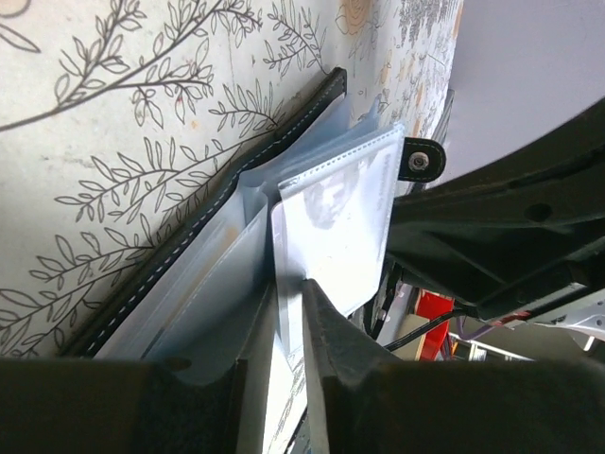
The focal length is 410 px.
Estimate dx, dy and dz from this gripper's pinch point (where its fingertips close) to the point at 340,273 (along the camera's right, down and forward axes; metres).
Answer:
(0.021, -0.002, 0.014)

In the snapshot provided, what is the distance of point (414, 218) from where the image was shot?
0.596 feet

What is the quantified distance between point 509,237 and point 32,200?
7.20 inches

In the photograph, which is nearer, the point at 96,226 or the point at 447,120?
the point at 96,226

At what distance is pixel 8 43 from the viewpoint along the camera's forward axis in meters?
0.056

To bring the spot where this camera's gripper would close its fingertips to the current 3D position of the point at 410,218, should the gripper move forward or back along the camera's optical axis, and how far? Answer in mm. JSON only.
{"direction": "forward", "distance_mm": 34}

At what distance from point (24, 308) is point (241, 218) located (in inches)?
2.27

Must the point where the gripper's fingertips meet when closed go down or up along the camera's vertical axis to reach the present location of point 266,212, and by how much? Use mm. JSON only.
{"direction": "up", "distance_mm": 24}

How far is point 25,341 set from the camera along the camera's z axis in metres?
0.070

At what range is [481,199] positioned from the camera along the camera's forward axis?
177 mm

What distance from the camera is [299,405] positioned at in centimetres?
25.1

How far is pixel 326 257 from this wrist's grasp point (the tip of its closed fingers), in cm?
1.7

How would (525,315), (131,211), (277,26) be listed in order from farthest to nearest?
(525,315)
(277,26)
(131,211)

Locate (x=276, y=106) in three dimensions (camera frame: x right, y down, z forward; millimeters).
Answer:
(-8, -39, 132)

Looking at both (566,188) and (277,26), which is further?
(566,188)

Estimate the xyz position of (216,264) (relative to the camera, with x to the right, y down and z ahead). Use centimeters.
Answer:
(-2.3, 1.0, 10.6)

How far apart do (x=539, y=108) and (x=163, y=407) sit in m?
0.684

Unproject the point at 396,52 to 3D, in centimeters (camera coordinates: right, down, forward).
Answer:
(5.9, -10.9, 25.6)

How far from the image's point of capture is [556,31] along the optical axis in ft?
1.720

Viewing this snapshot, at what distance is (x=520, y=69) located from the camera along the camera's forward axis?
1.867 feet

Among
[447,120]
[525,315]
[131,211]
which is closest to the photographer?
[131,211]

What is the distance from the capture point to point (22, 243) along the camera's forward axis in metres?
0.065

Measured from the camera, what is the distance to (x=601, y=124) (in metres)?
0.163

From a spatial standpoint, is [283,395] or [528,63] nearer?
[283,395]

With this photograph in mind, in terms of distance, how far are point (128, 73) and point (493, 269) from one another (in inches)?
6.90

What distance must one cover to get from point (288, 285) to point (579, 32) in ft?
1.895
